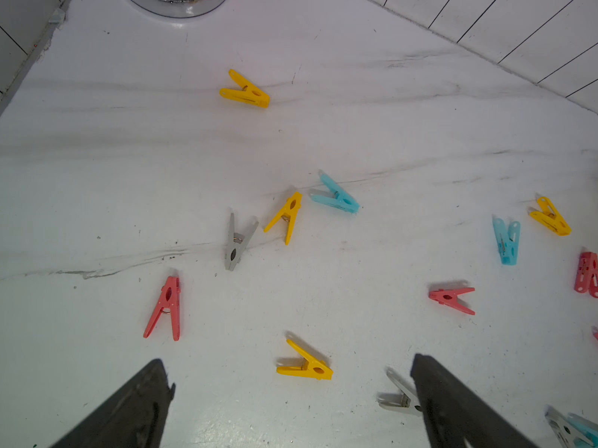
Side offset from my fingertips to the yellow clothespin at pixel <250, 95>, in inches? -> left: 1.4 inches
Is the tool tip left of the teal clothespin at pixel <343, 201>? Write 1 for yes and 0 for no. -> 1
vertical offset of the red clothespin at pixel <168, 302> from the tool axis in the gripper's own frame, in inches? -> down: 3.2 inches
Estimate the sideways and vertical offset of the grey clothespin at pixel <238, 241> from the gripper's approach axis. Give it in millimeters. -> left: 45 millimeters / down: 46 millimeters
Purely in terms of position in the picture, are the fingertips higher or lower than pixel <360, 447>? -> higher
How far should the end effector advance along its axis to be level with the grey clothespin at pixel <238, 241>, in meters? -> around 0.165 meters
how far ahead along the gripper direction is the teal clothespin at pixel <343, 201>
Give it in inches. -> around 8.1 inches
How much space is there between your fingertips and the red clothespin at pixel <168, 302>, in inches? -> around 7.0 inches
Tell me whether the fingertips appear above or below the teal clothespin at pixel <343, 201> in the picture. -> below
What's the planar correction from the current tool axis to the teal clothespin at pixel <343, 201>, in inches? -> right: 2.8 inches / down: 0.8 inches
